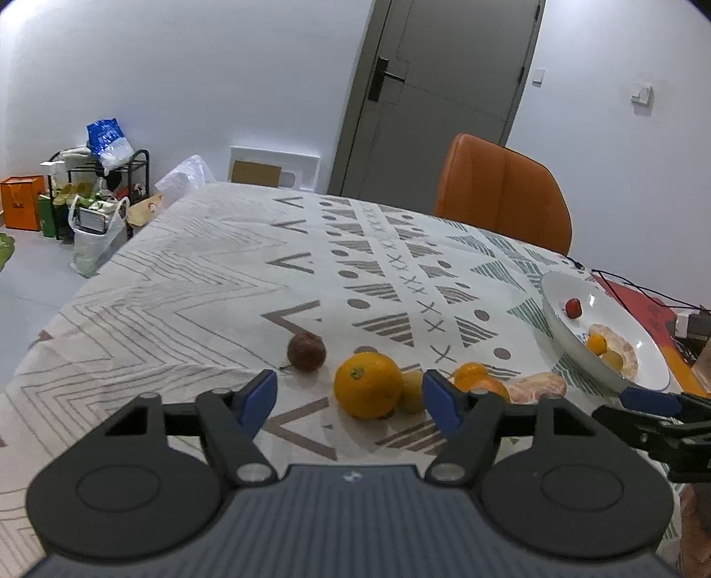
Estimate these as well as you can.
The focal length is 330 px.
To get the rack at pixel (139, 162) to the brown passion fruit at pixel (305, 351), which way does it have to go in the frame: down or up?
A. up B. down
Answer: B.
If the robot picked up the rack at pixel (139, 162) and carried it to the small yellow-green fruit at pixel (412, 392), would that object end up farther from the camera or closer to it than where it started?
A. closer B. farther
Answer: A.
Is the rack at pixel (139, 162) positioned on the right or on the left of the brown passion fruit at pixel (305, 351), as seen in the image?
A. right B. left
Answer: B.
